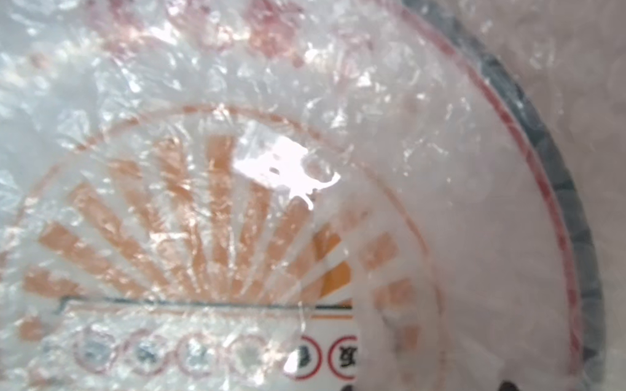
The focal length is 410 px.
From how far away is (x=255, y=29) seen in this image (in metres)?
0.103

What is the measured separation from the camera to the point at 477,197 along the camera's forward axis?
104 millimetres

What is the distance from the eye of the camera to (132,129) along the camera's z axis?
0.114 meters

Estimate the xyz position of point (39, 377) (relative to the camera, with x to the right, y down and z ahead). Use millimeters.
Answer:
(-67, 44, 130)

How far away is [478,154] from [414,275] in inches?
1.41

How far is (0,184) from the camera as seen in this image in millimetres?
122

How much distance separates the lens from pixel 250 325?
11.9cm

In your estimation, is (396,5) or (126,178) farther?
(126,178)

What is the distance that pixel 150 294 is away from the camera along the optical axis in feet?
0.398

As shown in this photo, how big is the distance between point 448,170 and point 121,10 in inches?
3.36

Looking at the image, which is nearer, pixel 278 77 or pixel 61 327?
pixel 278 77

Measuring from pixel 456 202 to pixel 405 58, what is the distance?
0.123 feet

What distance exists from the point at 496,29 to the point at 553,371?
9.2 cm

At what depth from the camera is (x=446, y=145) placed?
10.3 cm

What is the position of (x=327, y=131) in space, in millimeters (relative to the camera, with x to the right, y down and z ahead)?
(5, -15, 106)

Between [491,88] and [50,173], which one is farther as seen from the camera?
[50,173]

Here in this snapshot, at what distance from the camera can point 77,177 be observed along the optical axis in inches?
4.69

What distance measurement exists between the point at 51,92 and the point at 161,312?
56 mm

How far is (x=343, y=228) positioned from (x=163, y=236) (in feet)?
0.149

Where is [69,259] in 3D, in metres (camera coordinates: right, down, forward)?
(-0.058, 0.015, 0.123)

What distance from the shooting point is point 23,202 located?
4.82 inches
